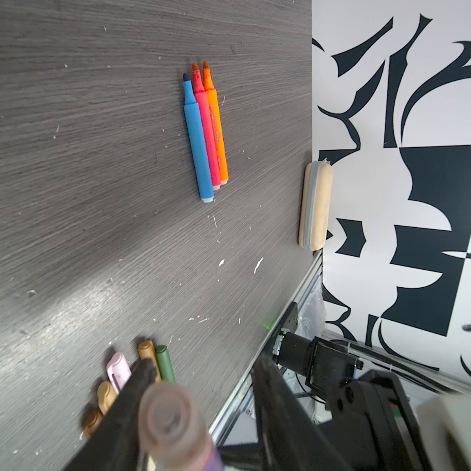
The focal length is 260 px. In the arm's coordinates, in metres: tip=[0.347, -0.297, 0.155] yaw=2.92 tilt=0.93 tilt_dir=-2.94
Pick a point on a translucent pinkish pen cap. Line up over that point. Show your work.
Translucent pinkish pen cap: at (119, 371)
Where the gripper would land: (41, 286)
Offset right in the picture: about 0.053 m
Offset up in the picture: about -0.084 m
Picture right, in the arm's axes = (cos(yaw), sin(yaw)) = (cos(2.92), sin(2.92)) = (-0.976, 0.220)
Picture up, in the arm's axes = (-sin(yaw), cos(yaw)) = (-0.220, -0.976)
Move = offset right * picture right + offset up * picture up = 0.053 * (-0.976, 0.220) + (-0.084) * (-0.220, -0.976) = (-0.033, 0.094) m
Goal = tip + move = (0.347, -0.297) + (-0.033, 0.094) = (0.314, -0.203) m
Length of the move = sqrt((-0.033)^2 + 0.094^2) = 0.100 m
Lined up before the move (within 0.02 m)? 0.100 >= 0.02, so no
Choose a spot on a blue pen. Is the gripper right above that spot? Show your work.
Blue pen: at (190, 103)
Where the gripper would land: (41, 286)
Offset right in the picture: about 0.139 m
Offset up in the picture: about 0.141 m
Picture right, in the arm's axes = (cos(yaw), sin(yaw)) = (cos(2.92), sin(2.92)) = (-0.976, 0.220)
Picture up, in the arm's axes = (-sin(yaw), cos(yaw)) = (-0.220, -0.976)
Move = offset right * picture right + offset up * picture up = 0.139 * (-0.976, 0.220) + 0.141 * (-0.220, -0.976) = (-0.167, -0.107) m
Goal = tip + move = (0.347, -0.297) + (-0.167, -0.107) = (0.180, -0.404) m
Length of the move = sqrt((-0.167)^2 + (-0.107)^2) = 0.198 m
Lined up (within 0.02 m)? 0.198 >= 0.02, so no
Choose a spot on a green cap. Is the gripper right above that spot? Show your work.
Green cap: at (161, 350)
Where the gripper would land: (41, 286)
Offset right in the picture: about 0.097 m
Offset up in the picture: about -0.086 m
Picture right, in the arm's axes = (cos(yaw), sin(yaw)) = (cos(2.92), sin(2.92)) = (-0.976, 0.220)
Picture up, in the arm's axes = (-sin(yaw), cos(yaw)) = (-0.220, -0.976)
Move = offset right * picture right + offset up * picture up = 0.097 * (-0.976, 0.220) + (-0.086) * (-0.220, -0.976) = (-0.076, 0.105) m
Goal = tip + move = (0.347, -0.297) + (-0.076, 0.105) = (0.271, -0.192) m
Length of the move = sqrt((-0.076)^2 + 0.105^2) = 0.130 m
Lined up (within 0.02 m)? 0.130 >= 0.02, so no
